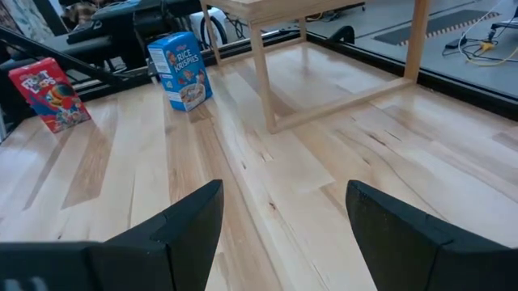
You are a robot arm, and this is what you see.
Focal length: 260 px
Q: which way to nudge the arm for the blue box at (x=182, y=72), left or right
A: Left
Q: What's the distance from my viewpoint to the blue box? Answer in centimetres.
A: 45.8 centimeters
